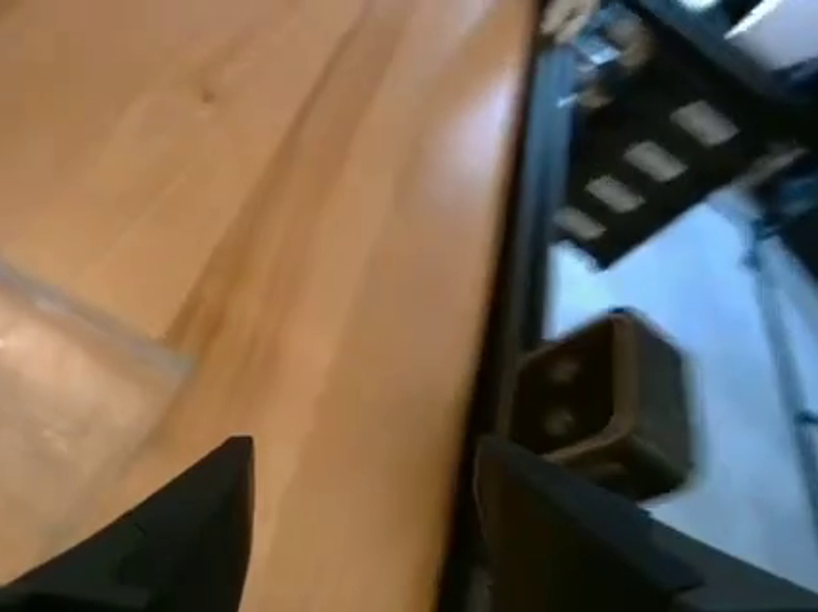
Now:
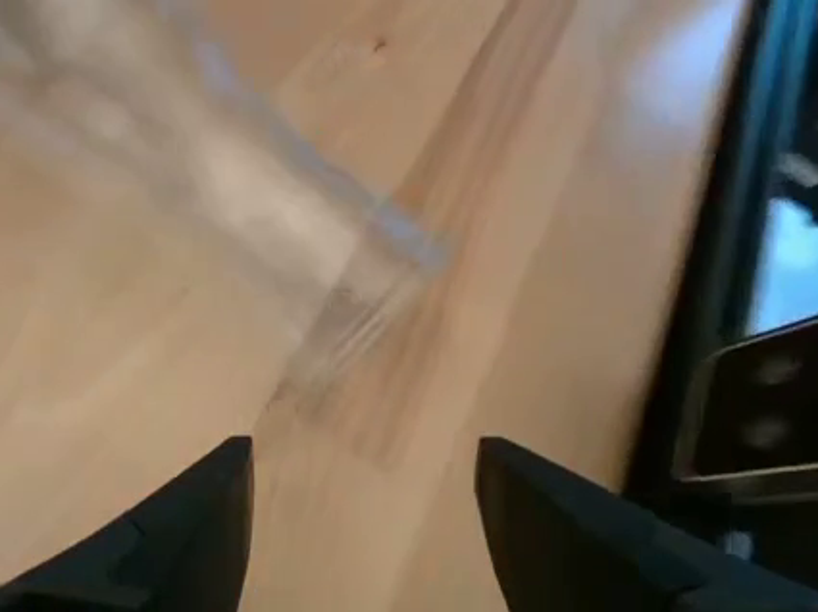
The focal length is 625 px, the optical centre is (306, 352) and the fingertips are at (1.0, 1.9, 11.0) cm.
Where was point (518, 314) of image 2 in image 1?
[350, 339]
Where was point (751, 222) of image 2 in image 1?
[538, 258]
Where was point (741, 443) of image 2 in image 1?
[545, 432]
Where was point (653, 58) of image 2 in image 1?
[452, 123]
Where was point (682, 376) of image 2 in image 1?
[496, 387]
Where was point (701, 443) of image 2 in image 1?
[513, 439]
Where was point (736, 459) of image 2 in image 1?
[541, 444]
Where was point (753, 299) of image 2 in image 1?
[544, 324]
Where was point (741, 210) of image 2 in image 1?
[529, 256]
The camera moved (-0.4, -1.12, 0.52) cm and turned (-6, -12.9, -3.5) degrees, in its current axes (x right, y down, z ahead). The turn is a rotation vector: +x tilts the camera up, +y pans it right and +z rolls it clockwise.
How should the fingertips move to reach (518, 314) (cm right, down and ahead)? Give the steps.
Same point in image 1: (350, 339)
Lens distortion: small
With the camera's turn undone = (350, 339) rotated by (6, 12.9, 3.5) degrees = (500, 278)
Parallax in y = 278 - 314 = -36 px
Pixels from centre = 278 - 352 = -74 px
Depth = (focal length * move down - pixels from centre * move ahead) / parallax = (625 * (-1.12) - (-74) * 0.52) / (-36) = (-700 - (-38.48)) / (-36) = -661.52 / (-36) = 18.4 cm
Right of the camera = (x - centre x) * depth / focal length = (518 - 306) * 18.4 / 625 = 6.2 cm
Down from the camera = (y - centre y) * depth / focal length = (314 - 352) * 18.4 / 625 = -1.1 cm
From the fingertips = (right, down, depth) - fingertips = (6.2, -1.1, 18.4) - (1.0, 1.9, 11.0) = (5.2, -3.0, 7.4) cm
Between the fingers? no
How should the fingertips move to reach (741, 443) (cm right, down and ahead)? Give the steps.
Same point in image 1: (545, 432)
Lens distortion: small
With the camera's turn undone = (545, 432) rotated by (6, 12.9, 3.5) degrees = (717, 392)
Parallax in y = 392 - 443 = -51 px
Pixels from centre = 392 - 352 = 40 px
Depth = (focal length * move down - pixels from centre * move ahead) / parallax = (625 * (-1.12) - 40 * 0.52) / (-51) = (-700 - 20.8) / (-51) = -720.8 / (-51) = 14.1 cm
Right of the camera: about 10.0 cm
Down from the camera: about 2.1 cm
From the fingertips = (right, down, depth) - fingertips = (10.0, 2.1, 14.1) - (1.0, 1.9, 11.0) = (9.0, 0.2, 3.1) cm
Between the fingers? no
